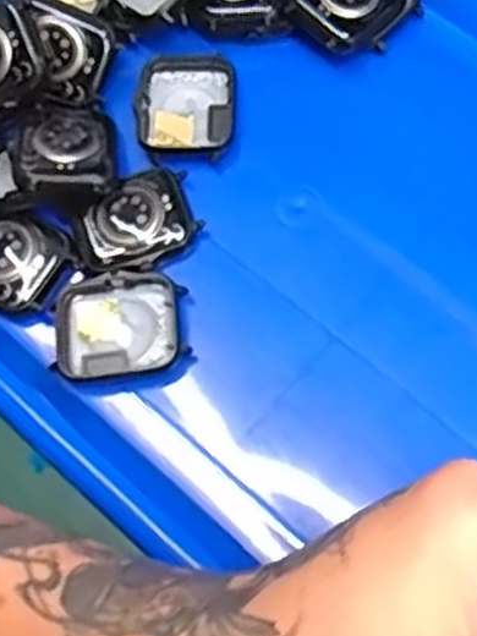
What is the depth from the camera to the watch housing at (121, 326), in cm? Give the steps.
Edges: (55, 326), (181, 326)
Real size across the view ≈ 4.5 cm
Apparent size = 181 - 55 = 126 px
Focal length ≈ 910 px
Distance from the camera = focal length × real size / apparent size = 910 × 4.5 / 126 = 32.5 cm
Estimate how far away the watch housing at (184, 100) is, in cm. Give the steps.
Edges: (134, 105), (235, 105)
Real size across the view ≈ 4.0 cm
Apparent size = 235 - 134 = 101 px
Distance from the camera = focal length × real size / apparent size = 910 × 4.0 / 101 = 36.0 cm
